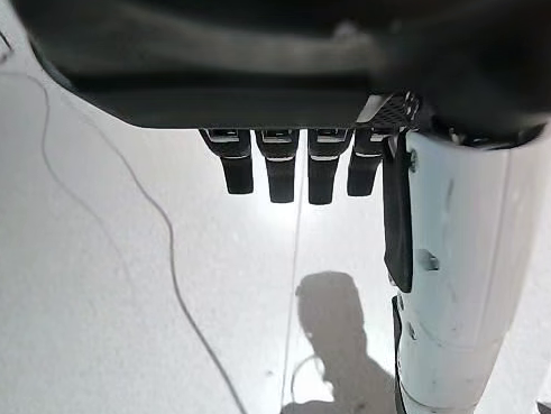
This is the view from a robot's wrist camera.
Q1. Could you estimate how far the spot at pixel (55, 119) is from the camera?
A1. around 83.0 cm

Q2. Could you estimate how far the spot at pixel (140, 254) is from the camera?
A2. around 65.3 cm

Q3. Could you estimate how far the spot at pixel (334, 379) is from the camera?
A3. around 50.4 cm

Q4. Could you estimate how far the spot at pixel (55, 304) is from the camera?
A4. around 64.7 cm

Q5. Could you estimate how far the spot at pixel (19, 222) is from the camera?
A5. around 73.6 cm

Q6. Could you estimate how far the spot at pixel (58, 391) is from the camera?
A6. around 58.4 cm

